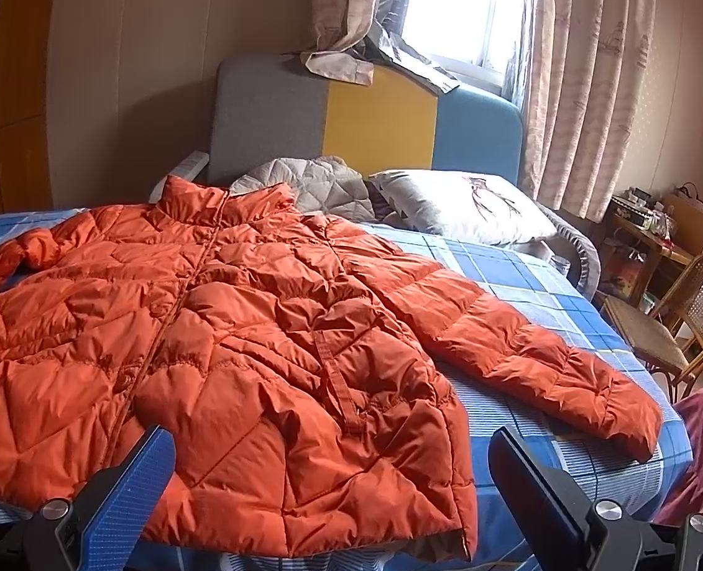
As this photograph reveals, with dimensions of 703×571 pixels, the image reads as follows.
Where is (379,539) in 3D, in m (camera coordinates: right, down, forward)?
(0.018, 0.142, 0.182)

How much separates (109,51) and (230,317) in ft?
5.451

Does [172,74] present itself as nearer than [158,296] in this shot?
No

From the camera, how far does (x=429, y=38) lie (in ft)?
4.401

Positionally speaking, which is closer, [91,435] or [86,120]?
[91,435]

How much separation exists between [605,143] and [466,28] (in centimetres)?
77.7

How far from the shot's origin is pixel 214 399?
9.00 inches

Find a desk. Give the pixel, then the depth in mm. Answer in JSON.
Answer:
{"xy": [656, 243], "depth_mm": 1308}

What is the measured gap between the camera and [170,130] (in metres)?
1.394

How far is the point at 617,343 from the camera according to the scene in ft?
1.649

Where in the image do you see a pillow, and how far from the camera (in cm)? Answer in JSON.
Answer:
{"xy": [464, 207], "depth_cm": 96.5}

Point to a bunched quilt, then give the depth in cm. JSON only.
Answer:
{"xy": [308, 182], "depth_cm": 107.1}

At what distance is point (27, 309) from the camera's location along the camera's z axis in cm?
29.6

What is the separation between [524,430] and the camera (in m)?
0.308

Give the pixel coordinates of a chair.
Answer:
(693, 312)

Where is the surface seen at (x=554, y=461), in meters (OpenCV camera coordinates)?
(0.182, 0.150, 0.278)

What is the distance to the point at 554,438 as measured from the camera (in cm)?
30.4

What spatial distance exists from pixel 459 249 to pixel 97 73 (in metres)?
1.657

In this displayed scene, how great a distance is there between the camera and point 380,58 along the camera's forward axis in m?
1.208

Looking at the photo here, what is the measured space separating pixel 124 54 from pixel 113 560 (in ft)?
5.965
